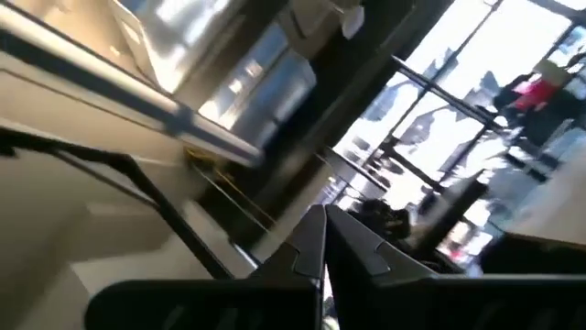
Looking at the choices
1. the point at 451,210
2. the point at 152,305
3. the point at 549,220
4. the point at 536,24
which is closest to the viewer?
the point at 152,305

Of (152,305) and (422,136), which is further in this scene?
(422,136)

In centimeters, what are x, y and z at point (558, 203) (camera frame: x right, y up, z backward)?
(37.0, -5.3, -41.6)

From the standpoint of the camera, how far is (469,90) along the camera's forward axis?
3107 mm

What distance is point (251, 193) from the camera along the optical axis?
330.0cm

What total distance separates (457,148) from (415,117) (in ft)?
1.764

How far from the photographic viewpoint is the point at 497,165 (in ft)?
8.925

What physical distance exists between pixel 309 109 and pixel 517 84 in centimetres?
191.1

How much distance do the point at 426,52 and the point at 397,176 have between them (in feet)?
4.688

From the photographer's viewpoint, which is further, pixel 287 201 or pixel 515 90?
pixel 287 201

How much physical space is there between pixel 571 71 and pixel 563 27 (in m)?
1.129

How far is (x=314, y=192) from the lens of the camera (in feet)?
10.527

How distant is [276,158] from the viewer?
3301mm

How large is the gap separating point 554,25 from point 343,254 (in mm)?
4139

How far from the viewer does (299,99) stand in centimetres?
332.8

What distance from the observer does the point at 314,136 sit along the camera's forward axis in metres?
3.273

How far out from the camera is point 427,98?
10.560ft

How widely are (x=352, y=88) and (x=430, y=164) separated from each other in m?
1.174

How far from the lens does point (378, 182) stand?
3106mm

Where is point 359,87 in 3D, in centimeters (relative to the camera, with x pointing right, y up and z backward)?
(68.8, 86.6, -326.8)

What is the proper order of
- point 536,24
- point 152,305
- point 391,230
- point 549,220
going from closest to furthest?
point 152,305
point 549,220
point 391,230
point 536,24

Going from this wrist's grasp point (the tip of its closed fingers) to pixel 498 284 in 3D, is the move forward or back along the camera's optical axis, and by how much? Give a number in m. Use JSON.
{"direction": "back", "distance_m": 0.074}

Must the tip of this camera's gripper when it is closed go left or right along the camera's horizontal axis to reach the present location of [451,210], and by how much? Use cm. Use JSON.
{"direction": "right", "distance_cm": 50.6}

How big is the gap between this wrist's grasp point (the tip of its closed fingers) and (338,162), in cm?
311.7

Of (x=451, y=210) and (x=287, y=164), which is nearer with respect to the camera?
(x=451, y=210)

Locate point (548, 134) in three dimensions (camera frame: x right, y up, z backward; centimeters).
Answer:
(208.5, 26.4, -242.8)

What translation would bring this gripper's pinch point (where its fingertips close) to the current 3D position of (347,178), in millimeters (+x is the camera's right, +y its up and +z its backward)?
(526, -109, -3049)
